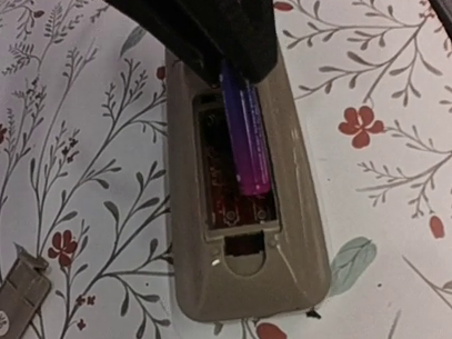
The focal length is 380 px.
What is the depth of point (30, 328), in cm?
14.1
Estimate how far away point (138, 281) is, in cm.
13.8
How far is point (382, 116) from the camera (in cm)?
13.8
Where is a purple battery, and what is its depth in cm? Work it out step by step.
Pixel: (242, 107)
Edges: (237, 75), (256, 194)
Size in the image = √((256 − 237)² + (194 − 75)²) = 121 px
True size ≈ 3.6 cm
Depth = focal length × true size ÷ size in the image = 380 × 3.6 ÷ 121 = 11.3 cm
